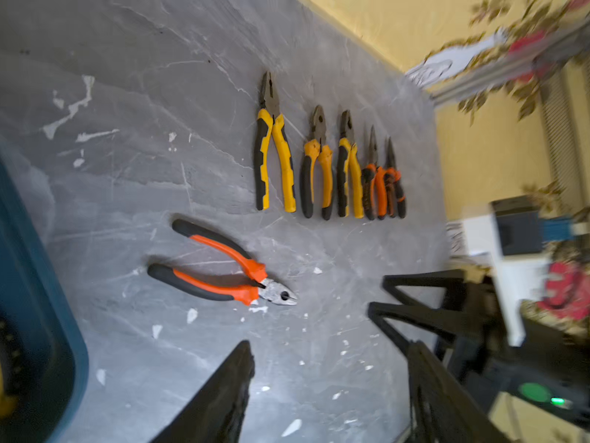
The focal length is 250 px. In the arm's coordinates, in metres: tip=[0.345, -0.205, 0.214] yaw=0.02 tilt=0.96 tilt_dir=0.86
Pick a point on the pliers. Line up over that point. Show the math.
Pliers: pixel (272, 291)
Spot straight below the gripper: (183, 300)
Gap right in the picture ≈ 0.095 m
Gap up in the picture ≈ 0.001 m
Picture right, in the arm's axes = (cos(yaw), sin(yaw)) = (cos(0.02), sin(0.02)) = (1.000, 0.020)
Picture up, in the arm's axes = (-sin(yaw), cos(yaw)) = (-0.020, 1.000)
Move = gap right × picture right + gap up × picture up = 0.095 × (1.000, 0.020) + 0.001 × (-0.020, 1.000) = (0.095, 0.003) m
Target = tip + move = (0.345, -0.205) + (0.095, 0.003) = (0.440, -0.202) m
Distance to move = √(0.095² + 0.003²) = 0.095 m
Already lined up (within 0.02 m)? 0.095 ≥ 0.02, so no
